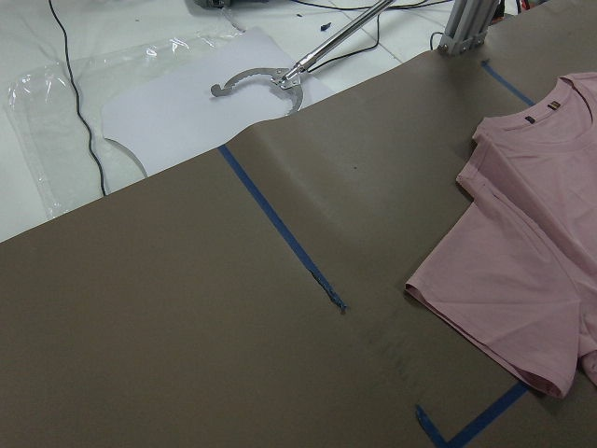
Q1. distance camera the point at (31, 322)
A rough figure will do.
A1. Around 41 cm.

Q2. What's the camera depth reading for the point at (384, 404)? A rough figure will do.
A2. Maybe 38 cm.

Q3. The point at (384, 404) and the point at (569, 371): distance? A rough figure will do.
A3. Close to 17 cm.

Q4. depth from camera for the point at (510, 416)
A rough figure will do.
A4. The camera is 38 cm from the point at (510, 416).

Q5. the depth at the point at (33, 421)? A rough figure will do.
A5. The point at (33, 421) sits about 37 cm away.

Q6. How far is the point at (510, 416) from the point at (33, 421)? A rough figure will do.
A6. Estimated: 41 cm.

